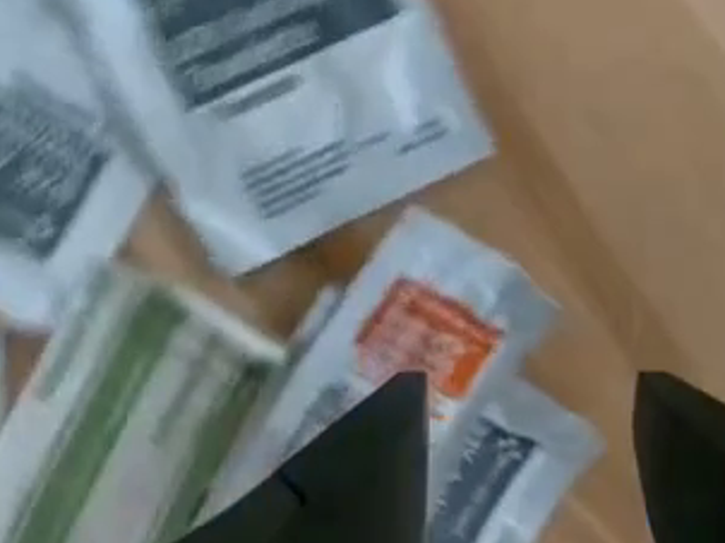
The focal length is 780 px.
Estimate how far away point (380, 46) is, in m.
0.124
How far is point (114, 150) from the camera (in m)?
0.121
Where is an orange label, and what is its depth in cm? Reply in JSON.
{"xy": [423, 335], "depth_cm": 13.0}
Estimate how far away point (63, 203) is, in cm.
12.2
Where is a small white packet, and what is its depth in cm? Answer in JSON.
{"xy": [531, 445], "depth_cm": 13.5}
